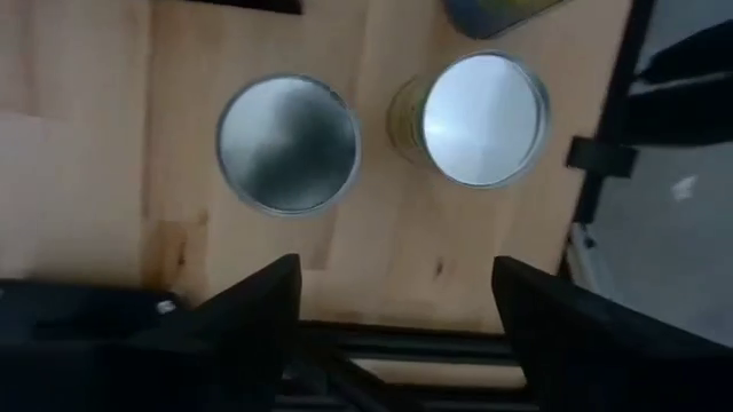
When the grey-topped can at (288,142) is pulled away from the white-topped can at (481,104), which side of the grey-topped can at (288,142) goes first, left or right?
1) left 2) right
1) left
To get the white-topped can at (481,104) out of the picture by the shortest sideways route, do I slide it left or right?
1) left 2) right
2) right
